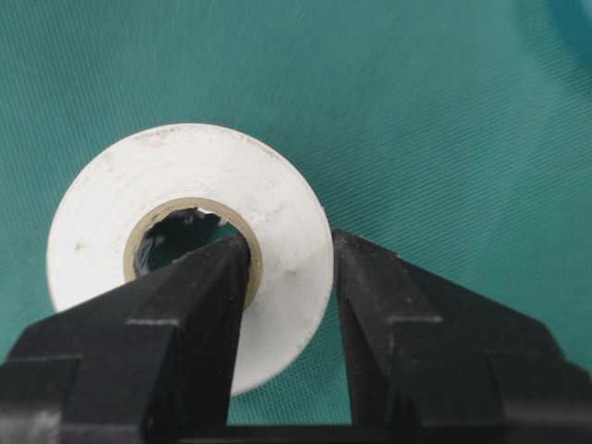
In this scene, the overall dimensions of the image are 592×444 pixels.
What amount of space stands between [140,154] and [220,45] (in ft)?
0.169

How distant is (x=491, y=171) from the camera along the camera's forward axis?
0.661 feet

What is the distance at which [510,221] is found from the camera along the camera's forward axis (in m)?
0.203

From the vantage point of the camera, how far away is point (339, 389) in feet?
0.637

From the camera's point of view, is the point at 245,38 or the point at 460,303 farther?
the point at 245,38

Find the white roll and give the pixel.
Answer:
(191, 251)

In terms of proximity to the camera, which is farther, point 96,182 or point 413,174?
point 413,174

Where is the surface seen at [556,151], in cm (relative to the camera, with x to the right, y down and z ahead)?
(9.0, -2.7, 20.5)

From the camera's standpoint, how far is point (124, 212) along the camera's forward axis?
15.6 centimetres

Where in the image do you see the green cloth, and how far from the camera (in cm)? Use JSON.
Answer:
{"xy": [444, 112], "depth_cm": 19.8}

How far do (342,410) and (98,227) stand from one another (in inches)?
3.81

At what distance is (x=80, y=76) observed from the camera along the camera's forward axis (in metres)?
0.178

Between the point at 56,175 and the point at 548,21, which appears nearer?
the point at 56,175

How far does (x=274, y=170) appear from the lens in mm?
155

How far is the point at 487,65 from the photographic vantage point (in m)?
0.200

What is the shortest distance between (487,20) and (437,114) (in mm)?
36

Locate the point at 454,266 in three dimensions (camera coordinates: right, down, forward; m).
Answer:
(0.054, 0.012, 0.200)

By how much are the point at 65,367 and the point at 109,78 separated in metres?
0.125

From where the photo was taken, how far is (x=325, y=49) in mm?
191
